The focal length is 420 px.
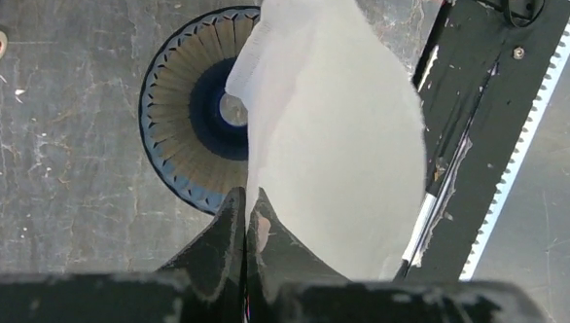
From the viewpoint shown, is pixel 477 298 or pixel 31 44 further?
pixel 31 44

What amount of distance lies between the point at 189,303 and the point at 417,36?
1.315ft

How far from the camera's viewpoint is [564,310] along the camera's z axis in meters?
0.47

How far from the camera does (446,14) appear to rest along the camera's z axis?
396mm

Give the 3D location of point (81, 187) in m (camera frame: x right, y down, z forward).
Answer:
(-0.186, 0.024, 0.370)

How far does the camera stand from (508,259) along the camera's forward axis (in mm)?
446

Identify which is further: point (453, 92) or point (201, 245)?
point (453, 92)

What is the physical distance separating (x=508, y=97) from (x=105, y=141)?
0.38m

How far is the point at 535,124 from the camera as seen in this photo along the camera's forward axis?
16.73 inches

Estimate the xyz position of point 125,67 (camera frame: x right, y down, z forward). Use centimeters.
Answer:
(-14.1, -8.3, 35.8)

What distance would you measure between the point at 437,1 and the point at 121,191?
339 millimetres

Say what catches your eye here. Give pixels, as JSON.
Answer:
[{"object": "blue ribbed dripper", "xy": [184, 114]}, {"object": "white paper coffee filter", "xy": [333, 121]}]

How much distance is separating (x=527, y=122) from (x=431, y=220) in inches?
5.23

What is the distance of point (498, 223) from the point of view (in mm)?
438

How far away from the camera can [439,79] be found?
0.40 meters

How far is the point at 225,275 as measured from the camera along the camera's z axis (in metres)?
0.07

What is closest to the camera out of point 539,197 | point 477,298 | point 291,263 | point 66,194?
point 477,298

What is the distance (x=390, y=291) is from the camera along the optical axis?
0.114 feet
